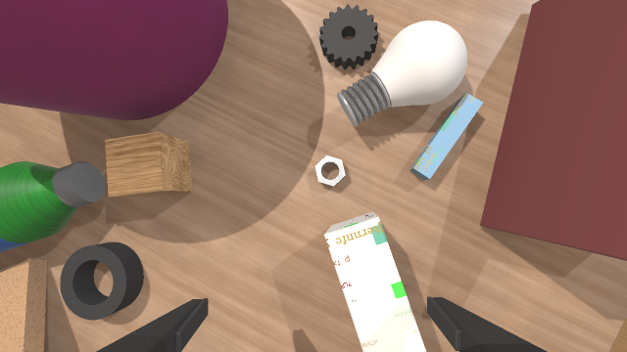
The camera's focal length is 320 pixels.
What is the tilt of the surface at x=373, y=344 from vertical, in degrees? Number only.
90
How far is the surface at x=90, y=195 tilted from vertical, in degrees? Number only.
0
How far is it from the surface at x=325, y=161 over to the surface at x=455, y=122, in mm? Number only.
88
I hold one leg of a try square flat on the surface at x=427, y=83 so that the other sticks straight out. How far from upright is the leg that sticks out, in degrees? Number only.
48
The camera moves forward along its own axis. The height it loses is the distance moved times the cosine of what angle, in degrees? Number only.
8
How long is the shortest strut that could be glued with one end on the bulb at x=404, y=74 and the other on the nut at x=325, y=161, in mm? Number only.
25
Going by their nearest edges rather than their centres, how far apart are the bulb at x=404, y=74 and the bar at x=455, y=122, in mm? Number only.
9
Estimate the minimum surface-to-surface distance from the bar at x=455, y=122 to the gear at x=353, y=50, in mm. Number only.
68
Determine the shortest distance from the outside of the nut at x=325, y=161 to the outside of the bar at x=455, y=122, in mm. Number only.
45
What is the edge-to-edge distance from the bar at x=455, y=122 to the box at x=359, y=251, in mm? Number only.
39
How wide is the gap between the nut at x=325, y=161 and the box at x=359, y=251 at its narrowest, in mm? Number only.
25
